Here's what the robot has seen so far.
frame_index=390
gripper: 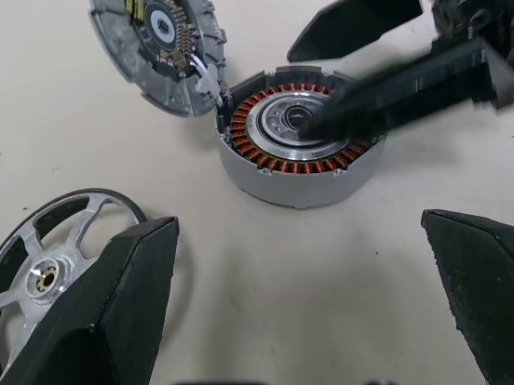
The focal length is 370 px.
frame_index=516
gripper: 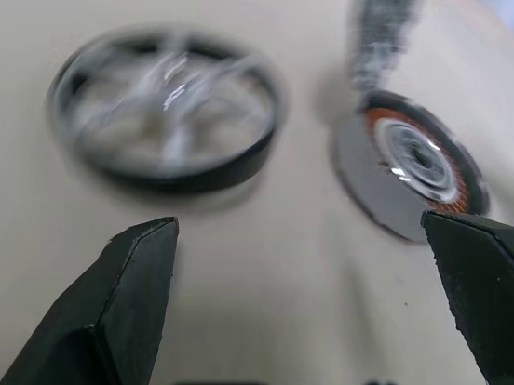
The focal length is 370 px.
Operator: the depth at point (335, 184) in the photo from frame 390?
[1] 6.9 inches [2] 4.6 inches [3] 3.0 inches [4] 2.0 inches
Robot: [1] 6.9 inches
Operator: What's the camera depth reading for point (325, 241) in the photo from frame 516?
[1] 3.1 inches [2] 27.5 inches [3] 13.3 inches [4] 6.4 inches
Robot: [4] 6.4 inches
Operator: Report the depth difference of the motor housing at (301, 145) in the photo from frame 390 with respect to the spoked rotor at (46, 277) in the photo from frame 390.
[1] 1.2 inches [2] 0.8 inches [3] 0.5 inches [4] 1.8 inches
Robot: [4] 1.8 inches
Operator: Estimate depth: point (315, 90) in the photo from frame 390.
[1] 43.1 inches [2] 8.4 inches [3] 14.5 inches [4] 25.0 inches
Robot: [2] 8.4 inches
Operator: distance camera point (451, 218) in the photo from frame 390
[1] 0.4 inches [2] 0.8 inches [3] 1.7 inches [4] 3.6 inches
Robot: [4] 3.6 inches
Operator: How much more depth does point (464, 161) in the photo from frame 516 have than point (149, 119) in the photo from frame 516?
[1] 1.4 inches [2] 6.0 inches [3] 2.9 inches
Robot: [3] 2.9 inches
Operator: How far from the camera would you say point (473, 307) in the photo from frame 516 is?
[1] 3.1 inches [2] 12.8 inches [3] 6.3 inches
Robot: [1] 3.1 inches
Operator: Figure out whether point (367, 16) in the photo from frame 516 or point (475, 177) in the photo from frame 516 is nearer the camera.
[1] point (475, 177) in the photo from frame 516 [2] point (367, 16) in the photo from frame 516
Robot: [2] point (367, 16) in the photo from frame 516
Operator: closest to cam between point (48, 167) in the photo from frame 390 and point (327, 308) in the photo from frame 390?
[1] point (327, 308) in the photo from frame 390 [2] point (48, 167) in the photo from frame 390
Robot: [1] point (327, 308) in the photo from frame 390
